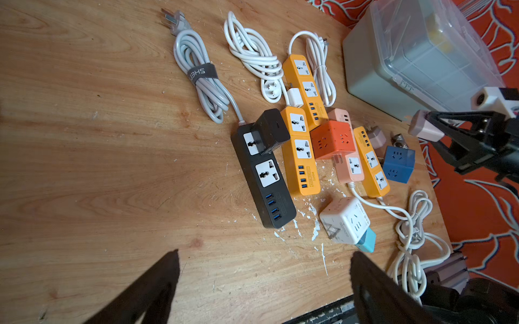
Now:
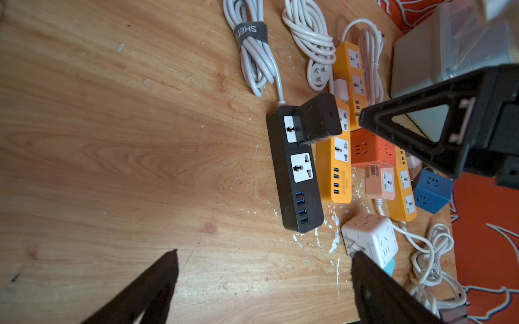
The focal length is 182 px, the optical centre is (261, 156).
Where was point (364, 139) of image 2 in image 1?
[323, 134]
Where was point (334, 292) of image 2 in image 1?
[323, 274]
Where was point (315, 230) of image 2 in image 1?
[295, 223]
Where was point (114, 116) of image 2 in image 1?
[99, 171]
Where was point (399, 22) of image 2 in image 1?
[344, 19]
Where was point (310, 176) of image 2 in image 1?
[277, 179]
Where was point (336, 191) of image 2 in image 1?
[304, 185]
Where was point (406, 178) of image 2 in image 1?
[373, 158]
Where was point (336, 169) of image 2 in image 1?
[301, 167]
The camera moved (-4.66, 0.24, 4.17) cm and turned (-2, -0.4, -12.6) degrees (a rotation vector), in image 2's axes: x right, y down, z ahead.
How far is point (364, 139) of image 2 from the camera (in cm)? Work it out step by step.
In image 1: (323, 134)
Lens distortion: small
With the camera's turn undone = (323, 134) rotated by (2, 0.4, 12.6) degrees = (329, 142)
Shift in x = 329 - 364 = -35 px
Pixels from centre = 329 - 261 = 68 px
Depth = (focal length * move right - pixels from centre * move ahead) / shift = (182 * (-4.66) - 68 * 4.17) / (-35) = (-848.12 - 283.56) / (-35) = -1131.68 / (-35) = 32.3 cm
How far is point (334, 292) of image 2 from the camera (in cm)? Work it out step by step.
In image 1: (323, 274)
Lens distortion: small, but non-square pixels can throw off triangulation
Estimated depth ~ 28.2 cm
